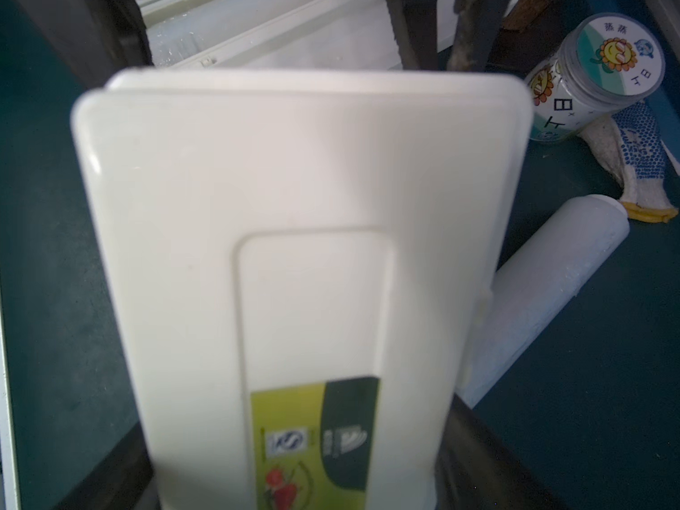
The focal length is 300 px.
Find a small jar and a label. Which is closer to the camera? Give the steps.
Small jar: pixel (604, 68), depth ≈ 26.6 cm
Label: pixel (314, 422), depth ≈ 7.3 cm
Compare the depths: 7.3 < 26.6
Answer: label
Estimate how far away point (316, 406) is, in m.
0.07
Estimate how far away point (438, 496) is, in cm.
8.3
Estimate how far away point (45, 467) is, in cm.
24.9
